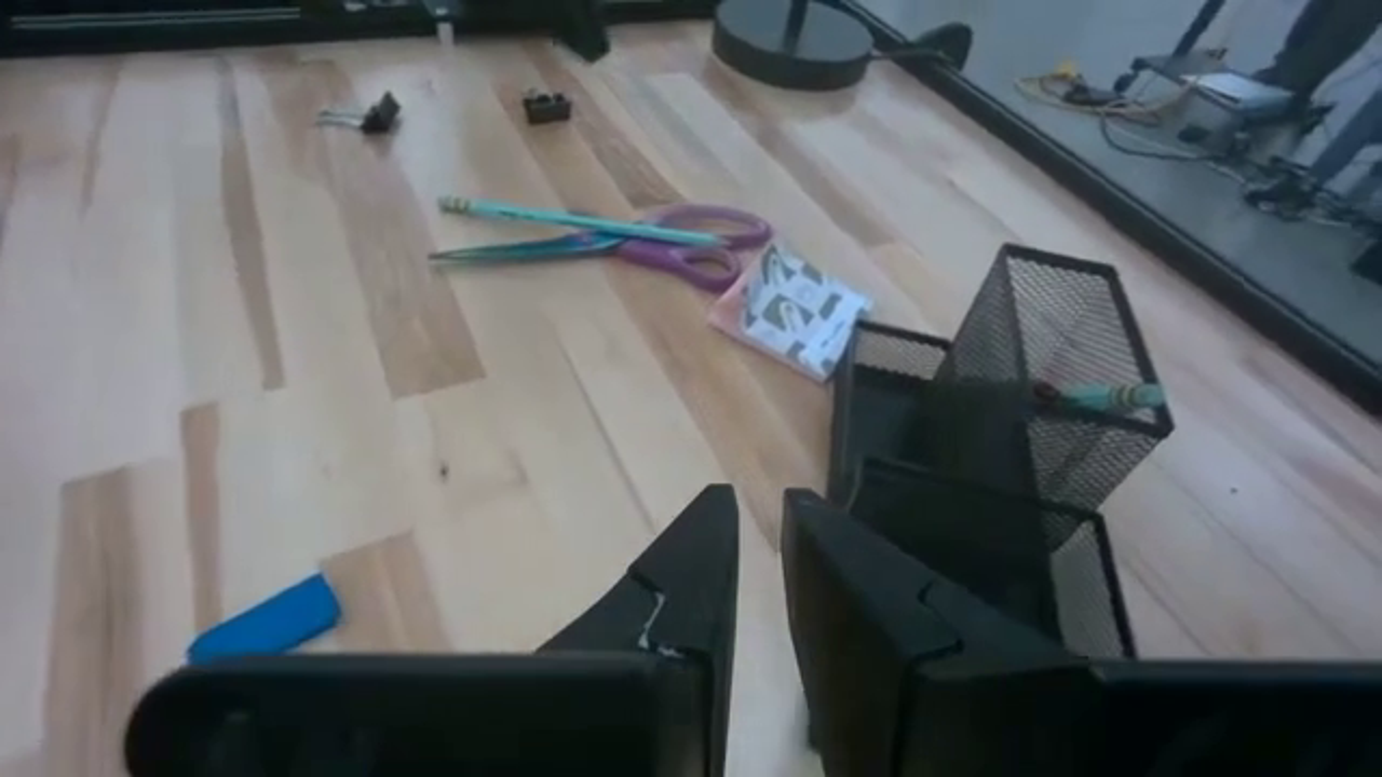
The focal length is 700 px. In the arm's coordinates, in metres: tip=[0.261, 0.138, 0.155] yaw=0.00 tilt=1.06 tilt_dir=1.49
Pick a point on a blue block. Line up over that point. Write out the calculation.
Blue block: pixel (299, 611)
Going straight down, the gripper lands at: (649, 769)
Error right in the image ≈ -0.135 m
Error up in the image ≈ 0.048 m
Image right, in the arm's axes = (cos(yaw), sin(yaw)) = (cos(0.00), sin(0.00)) = (1.000, 0.000)
Image up, in the arm's axes = (-sin(yaw), cos(yaw)) = (0.000, 1.000)
Move = error right * image right + error up * image up = -0.135 * (1.000, 0.000) + 0.048 * (0.000, 1.000) = (-0.135, 0.048) m
New position = tip + move = (0.261, 0.138) + (-0.135, 0.048) = (0.126, 0.186) m
Length of the move = sqrt((-0.135)^2 + 0.048^2) = 0.143 m
Lined up before the move (within 0.02 m)? 0.143 >= 0.02, so no
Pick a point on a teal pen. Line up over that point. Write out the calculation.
Teal pen: pixel (486, 208)
Going straight down, the gripper lands at: (649, 769)
Error right in the image ≈ -0.118 m
Error up in the image ≈ 0.320 m
Image right, in the arm's axes = (cos(yaw), sin(yaw)) = (cos(0.00), sin(0.00)) = (1.000, 0.000)
Image up, in the arm's axes = (-sin(yaw), cos(yaw)) = (0.000, 1.000)
Move = error right * image right + error up * image up = -0.118 * (1.000, 0.000) + 0.320 * (0.000, 1.000) = (-0.118, 0.320) m
New position = tip + move = (0.261, 0.138) + (-0.118, 0.320) = (0.143, 0.458) m
Length of the move = sqrt((-0.118)^2 + 0.320^2) = 0.341 m
Lined up before the move (within 0.02 m)? 0.341 >= 0.02, so no
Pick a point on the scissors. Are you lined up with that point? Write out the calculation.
Scissors: pixel (707, 266)
Going straight down, the gripper lands at: (649, 769)
Error right in the image ≈ 0.024 m
Error up in the image ≈ 0.289 m
Image right, in the arm's axes = (cos(yaw), sin(yaw)) = (cos(0.00), sin(0.00)) = (1.000, 0.000)
Image up, in the arm's axes = (-sin(yaw), cos(yaw)) = (0.000, 1.000)
Move = error right * image right + error up * image up = 0.024 * (1.000, 0.000) + 0.289 * (0.000, 1.000) = (0.024, 0.289) m
New position = tip + move = (0.261, 0.138) + (0.024, 0.289) = (0.285, 0.427) m
Length of the move = sqrt(0.024^2 + 0.289^2) = 0.290 m
Lined up (within 0.02 m)? 0.290 >= 0.02, so no
